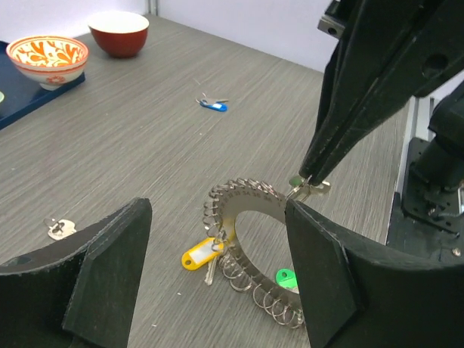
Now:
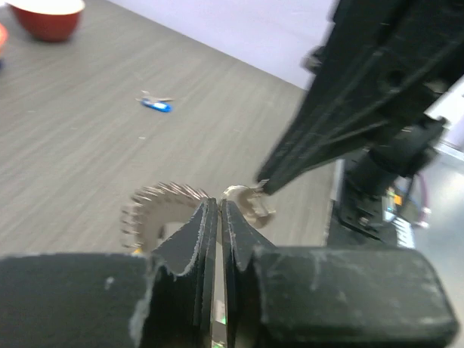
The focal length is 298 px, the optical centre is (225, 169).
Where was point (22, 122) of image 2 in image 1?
[99, 122]
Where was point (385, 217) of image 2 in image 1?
[461, 210]
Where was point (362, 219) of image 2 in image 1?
[431, 211]
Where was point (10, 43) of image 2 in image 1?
[91, 61]
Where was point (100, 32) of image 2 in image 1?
[163, 47]
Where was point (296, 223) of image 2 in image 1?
[356, 213]
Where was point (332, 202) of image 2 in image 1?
[396, 194]
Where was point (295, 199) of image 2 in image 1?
[355, 190]
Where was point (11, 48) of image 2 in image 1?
[92, 65]
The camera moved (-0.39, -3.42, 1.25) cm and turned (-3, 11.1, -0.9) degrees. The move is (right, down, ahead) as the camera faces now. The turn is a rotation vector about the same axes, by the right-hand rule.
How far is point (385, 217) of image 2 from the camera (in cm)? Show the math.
Same point in image 1: (461, 210)
Lens distortion: small
Without the rotation = (461, 210) rotated by (3, -11.1, 0.9) degrees = (377, 193)
Disparity in y = 193 - 217 = -24 px
Pixels from centre = 193 - 169 = 24 px
Depth = (focal length · move down - pixels from centre · move ahead) / disparity = (298 · (-3.42) - 24 · 1.25) / (-24) = (-1019.16 - 30) / (-24) = -1049.16 / (-24) = 43.7 cm
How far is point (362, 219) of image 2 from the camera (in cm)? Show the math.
Same point in image 1: (431, 211)
Lens distortion: small
Without the rotation = (431, 211) rotated by (3, -11.1, 0.9) degrees = (354, 194)
Disparity in y = 194 - 219 = -25 px
Pixels from centre = 194 - 169 = 25 px
Depth = (focal length · move down - pixels from centre · move ahead) / disparity = (298 · (-3.42) - 25 · 1.25) / (-25) = (-1019.16 - 31.25) / (-25) = -1050.41 / (-25) = 42.0 cm
